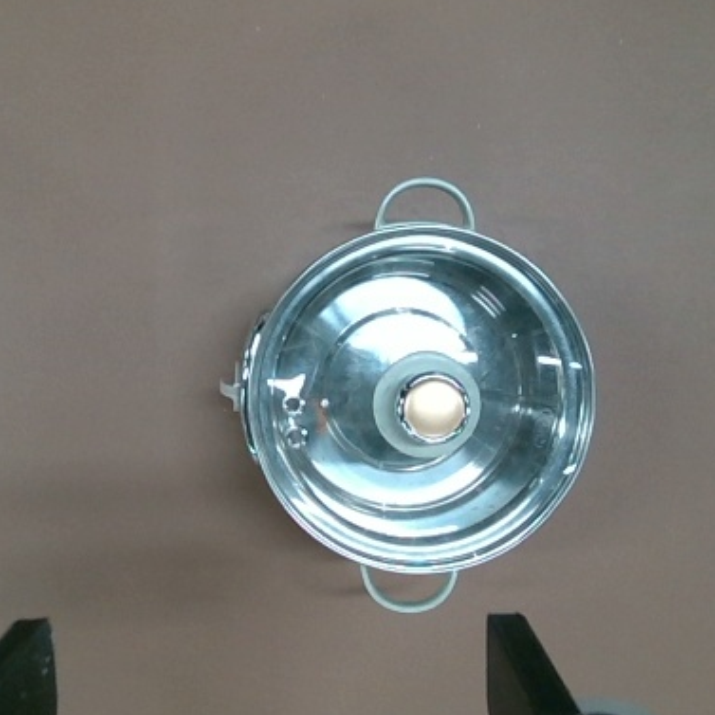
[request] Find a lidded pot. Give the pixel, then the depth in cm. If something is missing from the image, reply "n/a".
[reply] 423,408, 45.7 centimeters
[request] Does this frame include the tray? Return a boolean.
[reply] False
